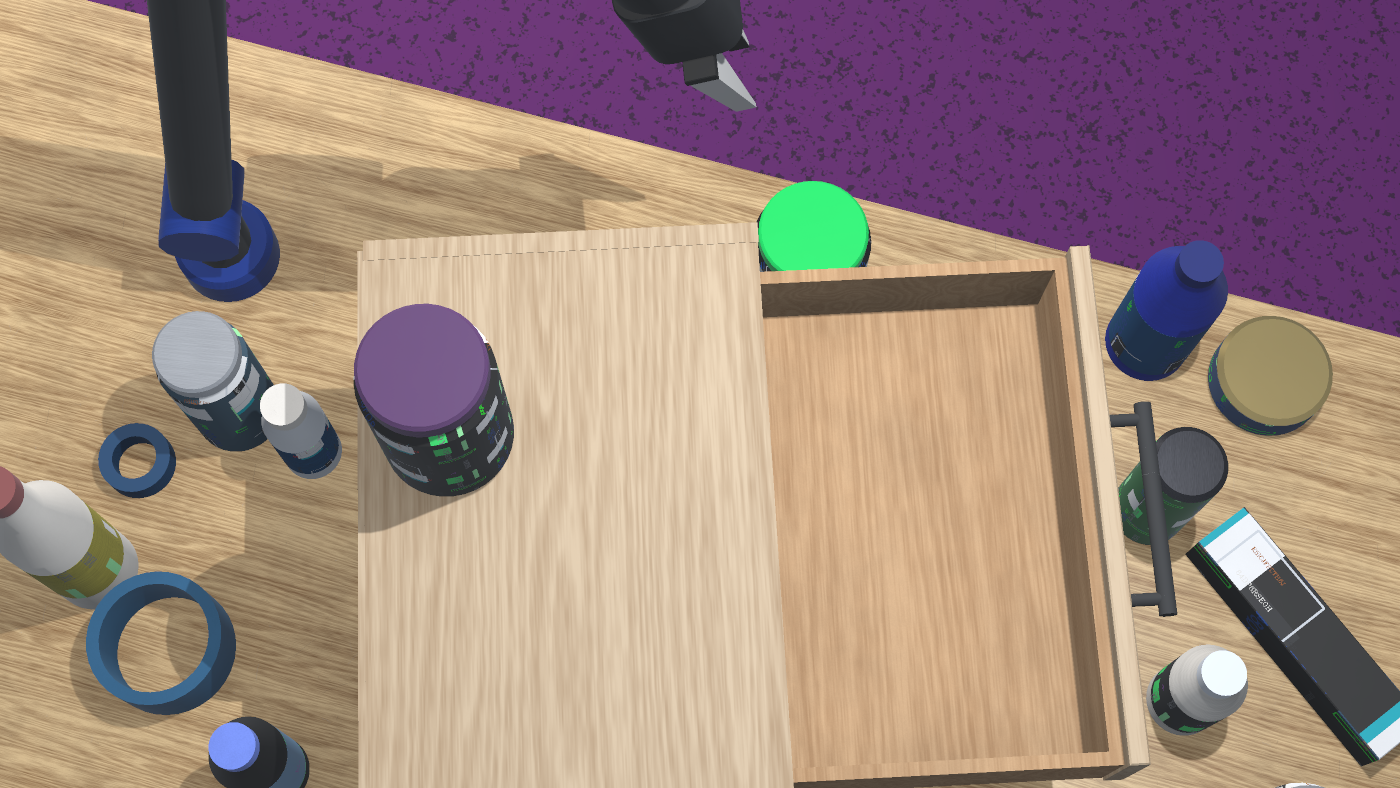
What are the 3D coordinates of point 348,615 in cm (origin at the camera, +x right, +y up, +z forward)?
(-25.4, -16.0, 143.9)

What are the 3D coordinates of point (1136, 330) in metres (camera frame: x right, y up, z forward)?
(0.312, 0.045, 1.424)

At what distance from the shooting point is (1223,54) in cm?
246.2

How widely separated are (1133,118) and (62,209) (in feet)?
4.516

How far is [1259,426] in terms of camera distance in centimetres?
146.2

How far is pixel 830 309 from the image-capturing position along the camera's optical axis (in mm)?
1284

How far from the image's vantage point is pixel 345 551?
4.766 ft

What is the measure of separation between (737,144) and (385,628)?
137.6 centimetres

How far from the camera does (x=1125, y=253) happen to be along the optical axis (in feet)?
7.820

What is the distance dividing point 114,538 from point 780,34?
130.9 centimetres

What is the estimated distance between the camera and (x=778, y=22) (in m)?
2.472

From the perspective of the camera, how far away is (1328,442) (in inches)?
58.34

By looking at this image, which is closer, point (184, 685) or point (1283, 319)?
point (184, 685)

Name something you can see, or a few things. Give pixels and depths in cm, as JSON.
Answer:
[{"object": "bottle", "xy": [1167, 310], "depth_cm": 137.6}, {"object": "jar", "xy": [434, 399], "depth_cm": 103.9}]

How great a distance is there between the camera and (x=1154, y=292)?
4.523ft

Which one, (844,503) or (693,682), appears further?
(844,503)

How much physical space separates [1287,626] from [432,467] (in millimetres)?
650

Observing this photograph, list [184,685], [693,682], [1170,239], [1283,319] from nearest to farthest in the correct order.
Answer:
[693,682], [184,685], [1283,319], [1170,239]
